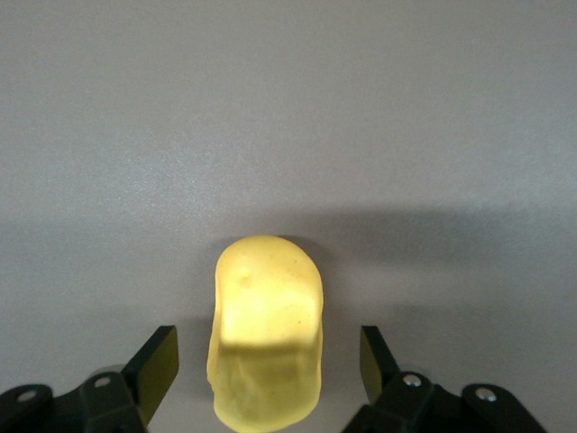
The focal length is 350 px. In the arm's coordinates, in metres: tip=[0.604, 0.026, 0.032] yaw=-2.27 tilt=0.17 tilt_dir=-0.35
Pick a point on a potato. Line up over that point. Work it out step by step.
Potato: pixel (266, 334)
Spot straight below the gripper: (269, 352)
Gap right in the image ≈ 0.001 m
Gap up in the image ≈ 0.013 m
Image right, in the arm's axes = (cos(yaw), sin(yaw)) = (cos(-2.27), sin(-2.27)) = (-0.644, -0.765)
Image up, in the arm's axes = (-sin(yaw), cos(yaw)) = (0.765, -0.644)
Move = gap right × image right + gap up × image up = 0.001 × (-0.644, -0.765) + 0.013 × (0.765, -0.644) = (0.009, -0.009) m
New position = tip + move = (0.604, 0.026) + (0.009, -0.009) = (0.613, 0.017) m
Length of the move = √(0.009² + (-0.009)²) = 0.013 m
Already lined up (within 0.02 m)? 0.013 < 0.02, so yes
